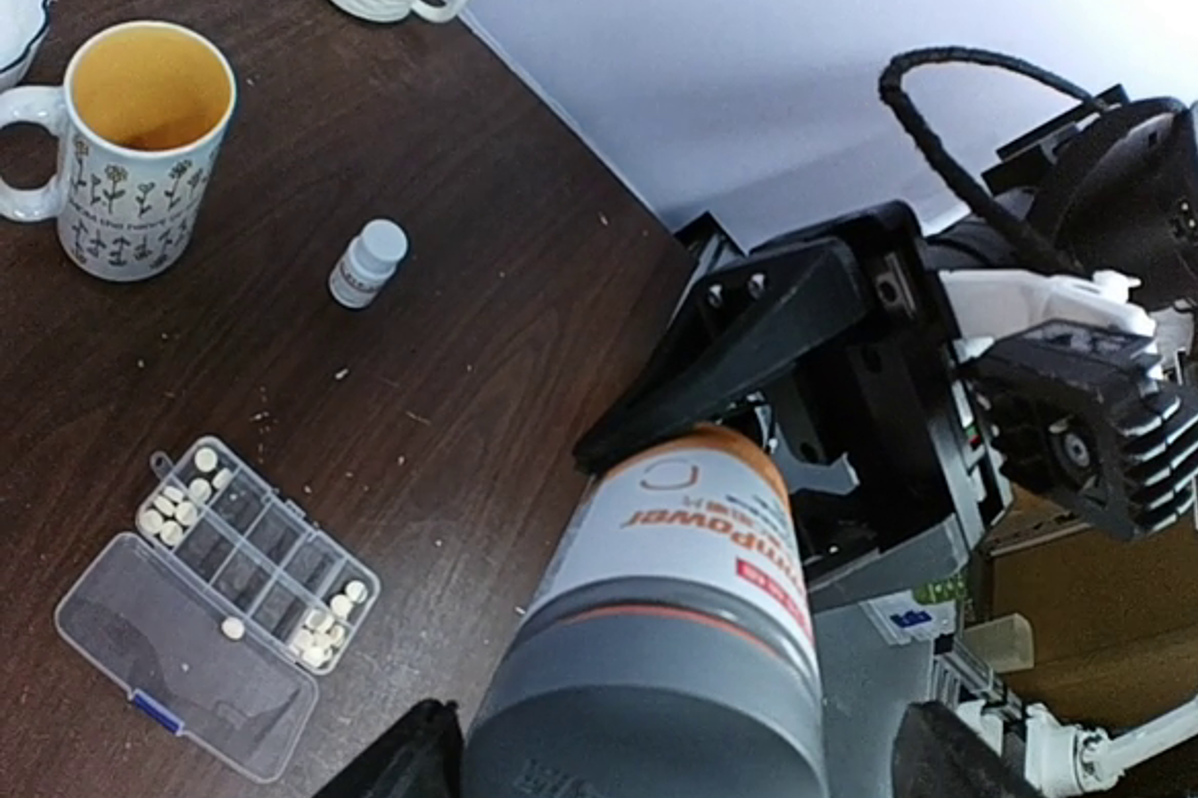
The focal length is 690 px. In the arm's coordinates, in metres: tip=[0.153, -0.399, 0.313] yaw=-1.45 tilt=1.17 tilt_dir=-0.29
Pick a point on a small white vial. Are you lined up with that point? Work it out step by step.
Small white vial: at (376, 251)
Spot straight below the gripper: (683, 743)
Gap right in the picture ≈ -0.023 m
Gap up in the picture ≈ 0.261 m
Picture right, in the arm's axes = (cos(yaw), sin(yaw)) = (cos(-1.45), sin(-1.45)) = (0.121, -0.993)
Picture up, in the arm's axes = (-sin(yaw), cos(yaw)) = (0.993, 0.121)
Move = gap right × picture right + gap up × picture up = -0.023 × (0.121, -0.993) + 0.261 × (0.993, 0.121) = (0.256, 0.054) m
New position = tip + move = (0.153, -0.399) + (0.256, 0.054) = (0.409, -0.345) m
Length of the move = √(0.256² + 0.054²) = 0.262 m
Lined up (within 0.02 m)? 0.262 ≥ 0.02, so no
